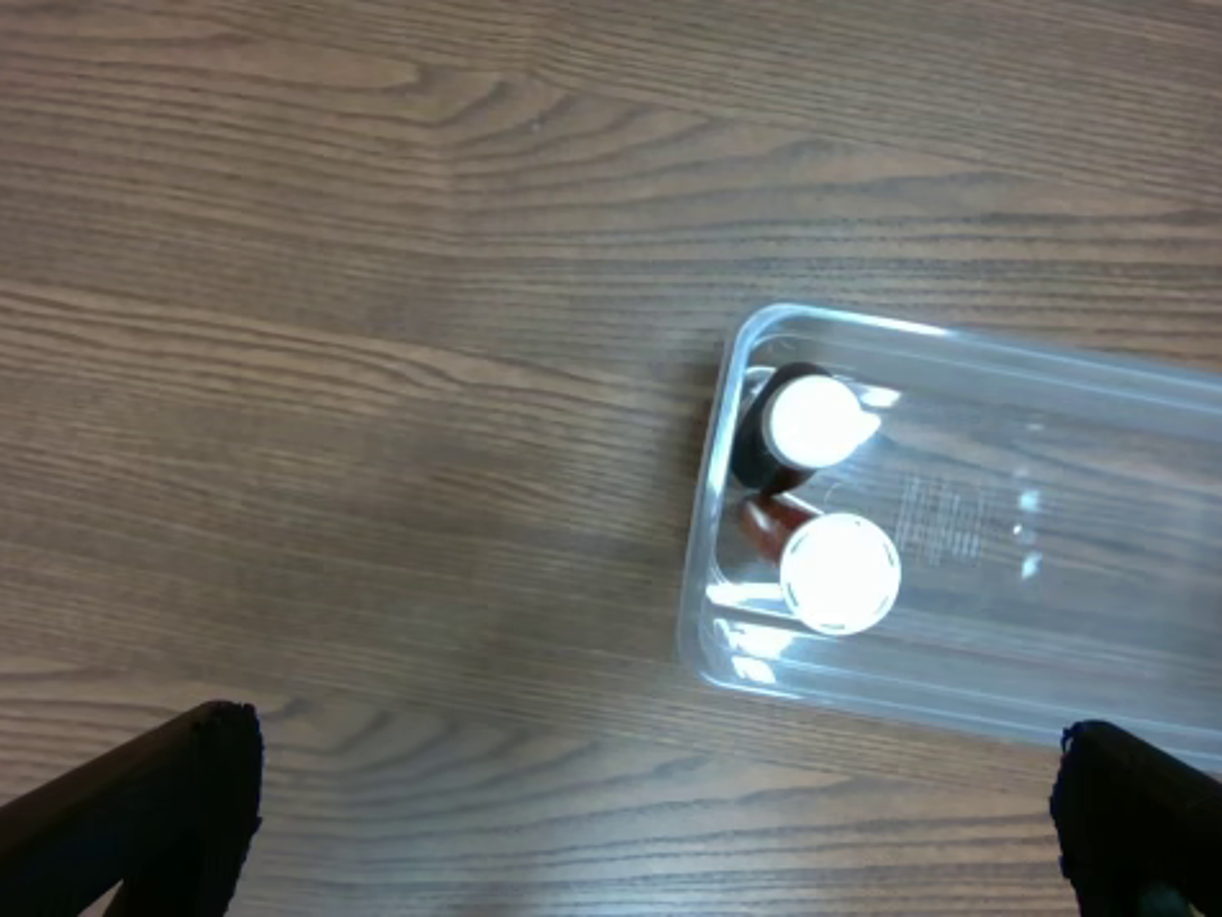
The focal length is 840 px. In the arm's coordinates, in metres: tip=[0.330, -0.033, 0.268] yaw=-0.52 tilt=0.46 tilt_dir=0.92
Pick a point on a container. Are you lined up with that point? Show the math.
Container: pixel (1179, 532)
Where the gripper would land: (612, 534)
Error right in the image ≈ 0.265 m
Error up in the image ≈ 0.003 m
Image right, in the arm's axes = (cos(yaw), sin(yaw)) = (cos(-0.52), sin(-0.52)) = (0.868, -0.497)
Image up, in the arm's axes = (-sin(yaw), cos(yaw)) = (0.497, 0.868)
Move = error right × image right + error up × image up = 0.265 × (0.868, -0.497) + 0.003 × (0.497, 0.868) = (0.232, -0.129) m
Goal = tip + move = (0.330, -0.033) + (0.232, -0.129) = (0.562, -0.162) m
Length of the move = √(0.232² + (-0.129)²) = 0.265 m
Lined up (within 0.02 m)? 0.265 ≥ 0.02, so no
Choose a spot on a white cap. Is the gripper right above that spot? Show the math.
White cap: pixel (838, 568)
Where the gripper would land: (612, 534)
Error right in the image ≈ 0.061 m
Error up in the image ≈ 0.004 m
Image right, in the arm's axes = (cos(yaw), sin(yaw)) = (cos(-0.52), sin(-0.52)) = (0.868, -0.497)
Image up, in the arm's axes = (-sin(yaw), cos(yaw)) = (0.497, 0.868)
Move = error right × image right + error up × image up = 0.061 × (0.868, -0.497) + 0.004 × (0.497, 0.868) = (0.055, -0.027) m
Goal = tip + move = (0.330, -0.033) + (0.055, -0.027) = (0.385, -0.060) m
Length of the move = √(0.055² + (-0.027)²) = 0.061 m
Lined up (within 0.02 m)? 0.061 ≥ 0.02, so no
